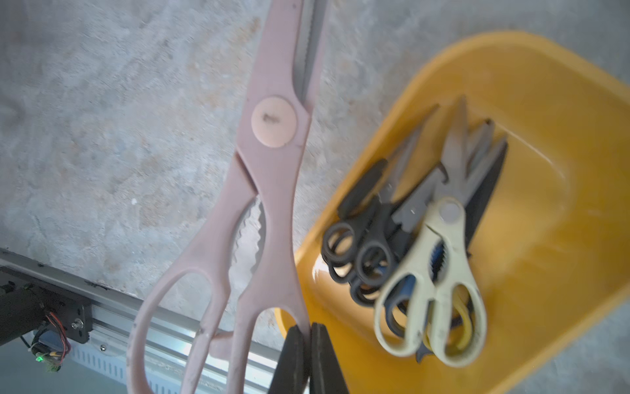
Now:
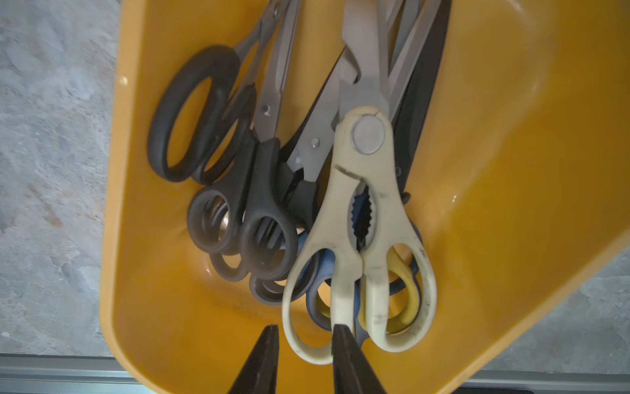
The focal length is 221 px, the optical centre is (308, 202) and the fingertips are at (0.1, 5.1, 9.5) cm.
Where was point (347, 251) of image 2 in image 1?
[426, 280]
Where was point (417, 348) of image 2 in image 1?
[467, 367]
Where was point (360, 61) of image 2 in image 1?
[448, 172]
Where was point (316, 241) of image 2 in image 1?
[405, 268]
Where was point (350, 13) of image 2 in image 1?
[447, 146]
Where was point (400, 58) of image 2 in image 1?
[473, 176]
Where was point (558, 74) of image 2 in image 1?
[580, 203]
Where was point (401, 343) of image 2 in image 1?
[456, 360]
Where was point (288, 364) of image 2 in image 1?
[366, 352]
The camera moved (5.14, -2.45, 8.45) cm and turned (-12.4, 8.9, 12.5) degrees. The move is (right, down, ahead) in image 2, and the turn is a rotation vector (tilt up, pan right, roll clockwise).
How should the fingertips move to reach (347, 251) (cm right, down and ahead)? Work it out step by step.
In image 1: (426, 280)
Lens distortion: small, but non-square pixels can throw off triangulation
Estimated depth ≈ 9.9 cm
Right of the camera ≈ 1.8 cm
Down from the camera ≈ 2.0 cm
Offset = (right, down, depth) − fingertips = (1.8, 2.0, 9.9) − (0.1, 5.1, 9.5) = (1.7, -3.1, 0.4) cm
Would the fingertips close on that exact spot? no
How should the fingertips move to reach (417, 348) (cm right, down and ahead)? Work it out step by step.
In image 1: (467, 367)
Lens distortion: small
Corrected for the turn = (467, 367) rotated by (12.4, -8.9, -12.5) degrees = (428, 265)
Disparity in y = 265 − 348 = -83 px
Pixels from centre = 265 − 202 = 63 px
Depth = (focal length × move down − pixels from centre × move ahead) / disparity = (221 × (-2.45) − 63 × 8.45) / (-83) = (-541.45 − 532.35) / (-83) = -1073.8 / (-83) = 12.9 cm
Right of the camera ≈ 6.4 cm
Down from the camera ≈ 7.9 cm
Offset = (right, down, depth) − fingertips = (6.4, 7.9, 12.9) − (0.1, 5.1, 9.5) = (6.3, 2.8, 3.4) cm
Would the fingertips close on that exact spot? no
